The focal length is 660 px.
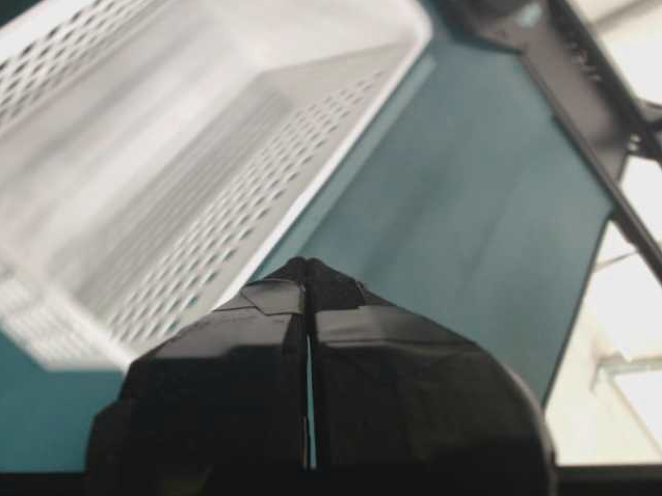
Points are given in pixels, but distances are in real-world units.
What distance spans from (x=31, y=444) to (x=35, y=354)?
0.047m

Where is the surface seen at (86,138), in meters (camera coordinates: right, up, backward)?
(-0.150, 0.067, -0.401)

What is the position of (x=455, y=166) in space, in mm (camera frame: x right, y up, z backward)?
(112, 74, -597)

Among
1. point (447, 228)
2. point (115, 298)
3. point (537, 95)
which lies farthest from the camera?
point (537, 95)

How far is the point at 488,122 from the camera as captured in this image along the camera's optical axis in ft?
2.113

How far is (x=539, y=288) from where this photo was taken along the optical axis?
25.16 inches

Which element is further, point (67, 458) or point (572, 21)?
point (572, 21)

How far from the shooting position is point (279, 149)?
1.422 feet

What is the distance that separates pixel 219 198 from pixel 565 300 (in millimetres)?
392

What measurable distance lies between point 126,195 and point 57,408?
133 millimetres

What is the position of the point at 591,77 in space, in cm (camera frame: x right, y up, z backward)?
(31.1, 20.4, -78.8)

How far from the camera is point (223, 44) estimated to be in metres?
0.480

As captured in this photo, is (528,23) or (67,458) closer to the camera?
(67,458)

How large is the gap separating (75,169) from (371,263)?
0.753 feet

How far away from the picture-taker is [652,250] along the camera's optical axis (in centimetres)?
79.7

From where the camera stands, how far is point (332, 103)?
1.433ft

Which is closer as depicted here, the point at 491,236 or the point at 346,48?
the point at 346,48

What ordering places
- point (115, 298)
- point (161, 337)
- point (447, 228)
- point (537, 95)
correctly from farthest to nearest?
point (537, 95)
point (447, 228)
point (115, 298)
point (161, 337)

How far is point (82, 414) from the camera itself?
36.6cm

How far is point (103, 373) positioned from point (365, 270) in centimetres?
21.2

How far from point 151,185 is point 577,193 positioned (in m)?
0.490

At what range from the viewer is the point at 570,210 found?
707 millimetres

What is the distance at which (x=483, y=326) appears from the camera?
1.904 feet
